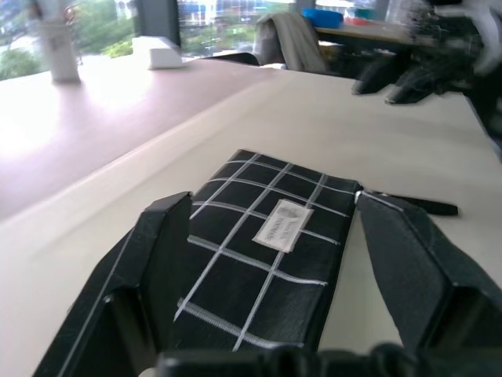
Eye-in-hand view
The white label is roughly 0.026 metres across.
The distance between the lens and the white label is 0.229 metres.
